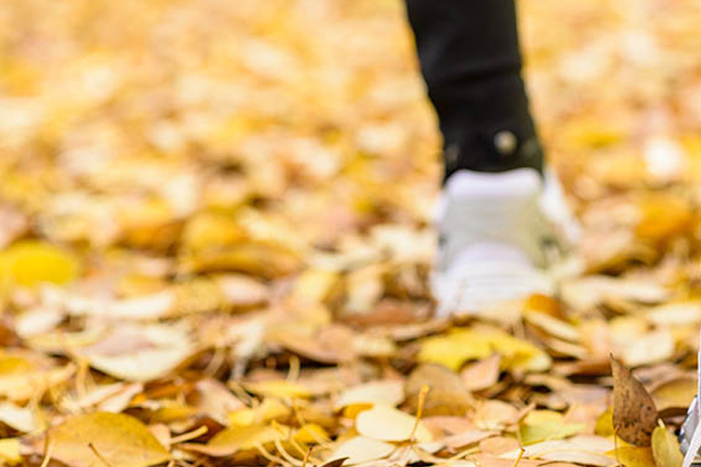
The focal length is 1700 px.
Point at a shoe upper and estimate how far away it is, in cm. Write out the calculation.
Pixel: (498, 237)
Edges: (439, 307), (554, 176)
Apparent size = sqrt((554 - 439)^2 + (307 - 176)^2) = 174 px
True size ≈ 10.7 cm
Depth = focal length * true size / apparent size = 1700 * 10.7 / 174 = 104.5 cm
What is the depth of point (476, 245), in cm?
104.3
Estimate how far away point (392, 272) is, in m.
1.136
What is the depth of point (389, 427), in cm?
80.7
